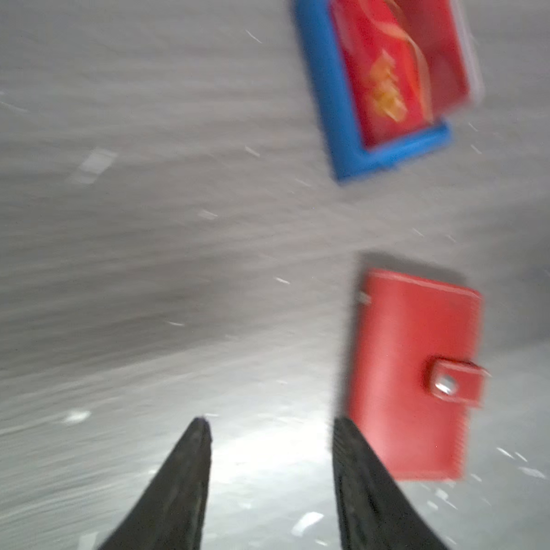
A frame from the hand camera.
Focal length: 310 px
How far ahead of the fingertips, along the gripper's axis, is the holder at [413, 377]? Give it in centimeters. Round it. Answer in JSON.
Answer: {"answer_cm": 7}
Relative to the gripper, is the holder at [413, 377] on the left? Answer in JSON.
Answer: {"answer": false}
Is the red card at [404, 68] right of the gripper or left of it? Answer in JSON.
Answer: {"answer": "right"}
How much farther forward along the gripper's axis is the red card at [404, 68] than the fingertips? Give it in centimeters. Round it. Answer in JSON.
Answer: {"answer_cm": 11}
